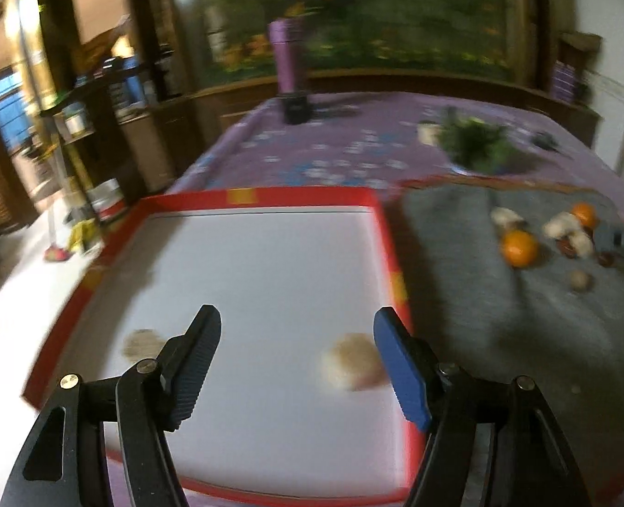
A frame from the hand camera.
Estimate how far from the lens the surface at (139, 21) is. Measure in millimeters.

915 mm.

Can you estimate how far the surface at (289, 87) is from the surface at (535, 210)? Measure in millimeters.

535 mm.

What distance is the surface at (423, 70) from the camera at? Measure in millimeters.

1118 mm.

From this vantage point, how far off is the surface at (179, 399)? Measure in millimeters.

66 mm.

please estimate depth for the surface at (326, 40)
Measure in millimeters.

1106 mm.

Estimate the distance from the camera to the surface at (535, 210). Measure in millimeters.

262 mm.

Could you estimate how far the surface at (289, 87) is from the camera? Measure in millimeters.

553 mm.

